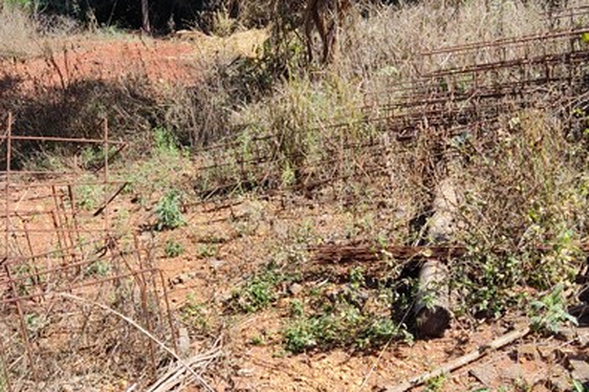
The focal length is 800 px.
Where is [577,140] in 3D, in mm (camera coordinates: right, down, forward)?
(1846, -359, 5230)

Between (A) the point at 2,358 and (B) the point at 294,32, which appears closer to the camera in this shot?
(A) the point at 2,358

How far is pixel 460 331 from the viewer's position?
3.83 metres

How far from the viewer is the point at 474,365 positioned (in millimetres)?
3543

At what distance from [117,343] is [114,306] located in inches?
9.1

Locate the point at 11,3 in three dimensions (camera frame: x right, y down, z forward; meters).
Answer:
(-5.10, -3.46, 14.40)

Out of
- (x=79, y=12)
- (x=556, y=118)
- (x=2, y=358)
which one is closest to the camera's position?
(x=2, y=358)

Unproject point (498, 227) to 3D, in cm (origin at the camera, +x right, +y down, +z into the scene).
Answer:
(104, 16, 407)

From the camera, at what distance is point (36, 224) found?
5.78 meters

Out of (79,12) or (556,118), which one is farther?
(79,12)

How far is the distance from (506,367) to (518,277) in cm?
57

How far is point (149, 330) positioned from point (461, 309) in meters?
1.49

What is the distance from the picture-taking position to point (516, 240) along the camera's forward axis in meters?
4.03

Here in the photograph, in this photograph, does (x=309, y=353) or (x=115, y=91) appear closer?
(x=309, y=353)

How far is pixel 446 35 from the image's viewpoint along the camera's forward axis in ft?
24.2

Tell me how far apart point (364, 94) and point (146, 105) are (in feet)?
8.39

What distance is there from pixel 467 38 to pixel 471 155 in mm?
2797

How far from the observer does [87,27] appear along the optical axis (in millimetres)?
13918

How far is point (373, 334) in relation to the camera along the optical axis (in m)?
3.81

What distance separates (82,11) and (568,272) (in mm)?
13660

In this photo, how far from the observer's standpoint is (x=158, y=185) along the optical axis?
6.31 metres

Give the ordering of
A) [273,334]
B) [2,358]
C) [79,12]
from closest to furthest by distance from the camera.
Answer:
[2,358] < [273,334] < [79,12]

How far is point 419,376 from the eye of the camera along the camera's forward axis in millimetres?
3452
